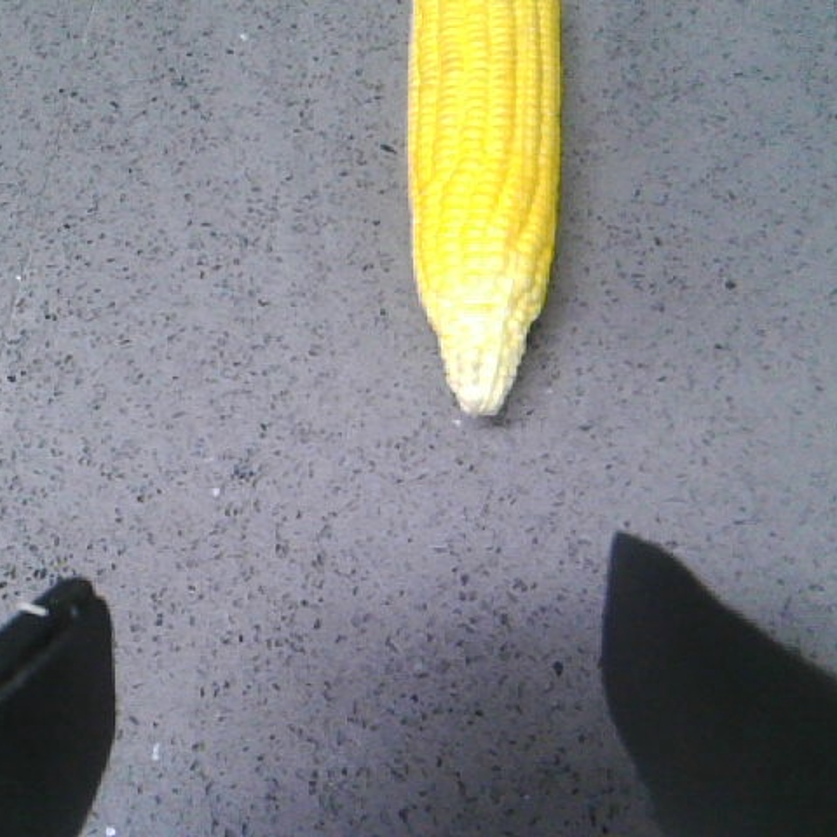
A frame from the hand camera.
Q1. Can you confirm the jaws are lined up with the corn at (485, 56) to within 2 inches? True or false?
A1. False

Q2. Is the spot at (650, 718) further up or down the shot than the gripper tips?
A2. Down

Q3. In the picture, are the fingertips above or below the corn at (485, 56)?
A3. Below

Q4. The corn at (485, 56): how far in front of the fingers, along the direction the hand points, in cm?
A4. 19.6 centimeters

